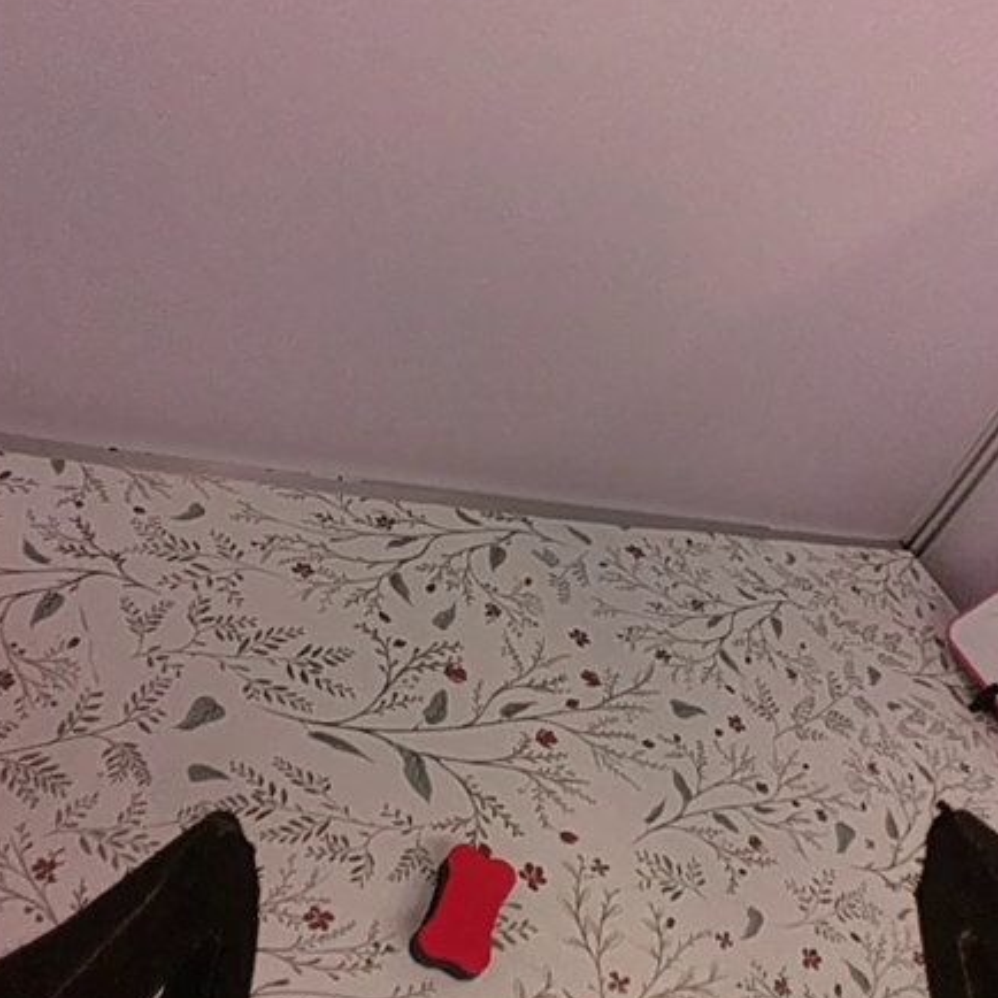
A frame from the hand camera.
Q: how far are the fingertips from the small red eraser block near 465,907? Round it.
32 centimetres
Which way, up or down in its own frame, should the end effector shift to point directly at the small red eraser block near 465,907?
down
